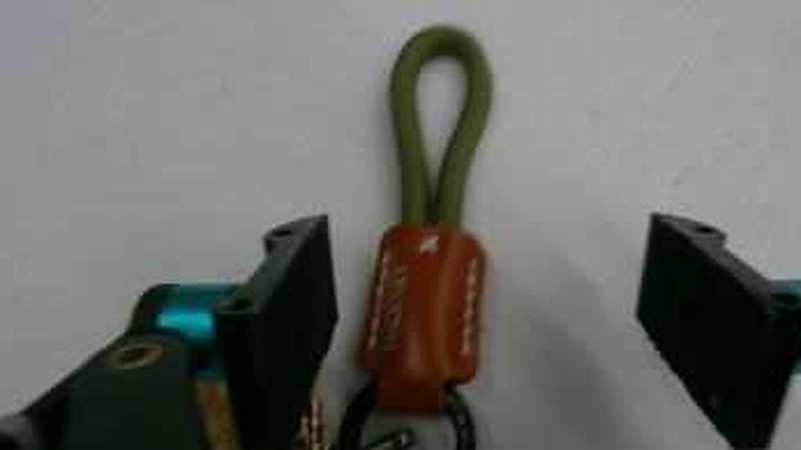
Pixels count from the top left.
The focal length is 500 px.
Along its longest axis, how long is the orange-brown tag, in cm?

3.8 cm

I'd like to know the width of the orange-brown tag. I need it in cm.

2.3 cm

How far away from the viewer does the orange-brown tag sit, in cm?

9.9 cm

